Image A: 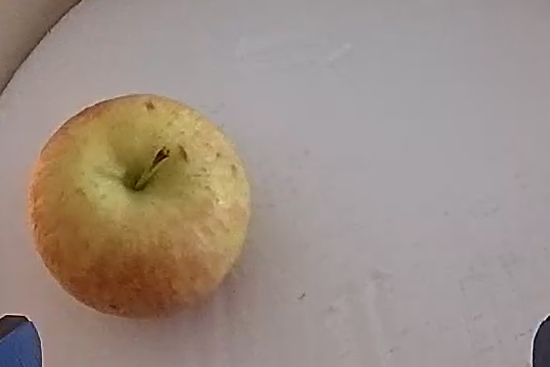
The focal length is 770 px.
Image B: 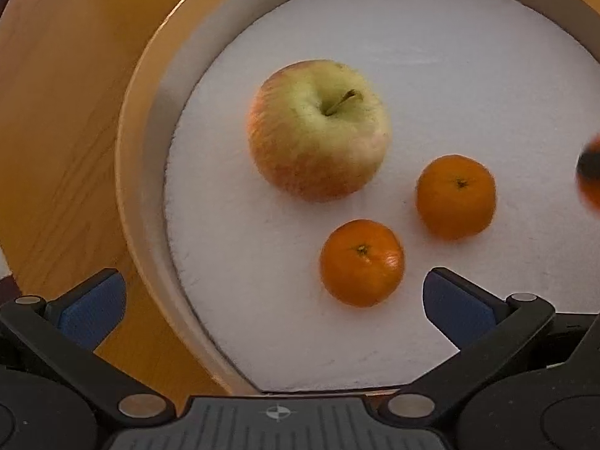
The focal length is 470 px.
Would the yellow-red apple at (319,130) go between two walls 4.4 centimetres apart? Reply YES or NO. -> NO
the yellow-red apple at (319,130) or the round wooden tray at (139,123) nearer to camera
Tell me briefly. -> the yellow-red apple
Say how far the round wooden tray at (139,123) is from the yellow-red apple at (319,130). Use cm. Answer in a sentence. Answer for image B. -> They're about 10.9 centimetres apart.
